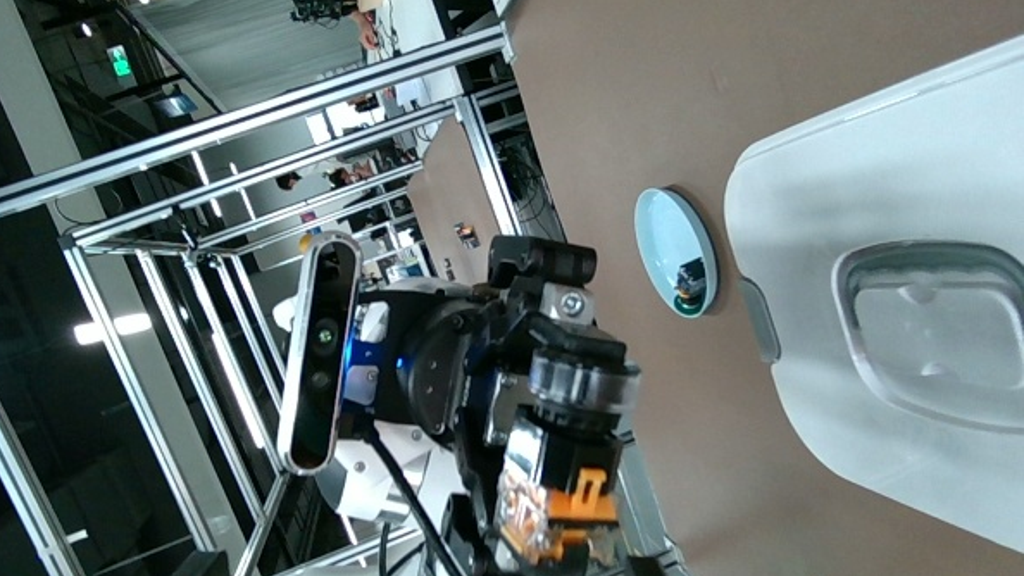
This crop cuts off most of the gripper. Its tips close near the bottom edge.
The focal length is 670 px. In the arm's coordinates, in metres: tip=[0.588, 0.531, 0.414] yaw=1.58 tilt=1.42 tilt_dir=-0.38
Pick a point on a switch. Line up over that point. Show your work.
Switch: at (559, 497)
Spot straight below the gripper: right of the picture
Gap right in the picture ≈ -0.004 m
Gap up in the picture ≈ -0.033 m
Picture right, in the arm's axes = (cos(yaw), sin(yaw)) = (cos(1.58), sin(1.58)) = (-0.009, 1.000)
Picture up, in the arm's axes = (-sin(yaw), cos(yaw)) = (-1.000, -0.009)
Move = gap right × picture right + gap up × picture up = -0.004 × (-0.009, 1.000) + (-0.033) × (-1.000, -0.009) = (0.033, -0.004) m
New position = tip + move = (0.588, 0.531) + (0.033, -0.004) = (0.621, 0.527) m
Distance to move = √(0.033² + (-0.004)²) = 0.033 m
Lined up before moving (within 0.02 m)? 0.033 ≥ 0.02, so no
